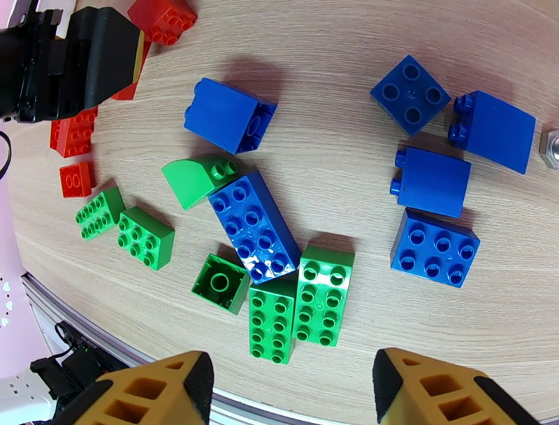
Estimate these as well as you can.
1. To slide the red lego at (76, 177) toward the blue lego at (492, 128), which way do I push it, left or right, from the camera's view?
right
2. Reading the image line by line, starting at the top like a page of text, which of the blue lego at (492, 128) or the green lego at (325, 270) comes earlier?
the blue lego
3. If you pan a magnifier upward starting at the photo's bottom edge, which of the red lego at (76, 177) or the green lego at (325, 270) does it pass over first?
the green lego
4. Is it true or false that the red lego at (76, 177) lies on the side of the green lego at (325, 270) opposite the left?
false
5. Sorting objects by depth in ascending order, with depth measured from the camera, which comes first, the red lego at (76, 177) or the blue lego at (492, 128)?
the blue lego
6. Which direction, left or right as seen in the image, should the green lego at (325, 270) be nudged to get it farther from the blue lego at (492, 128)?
left
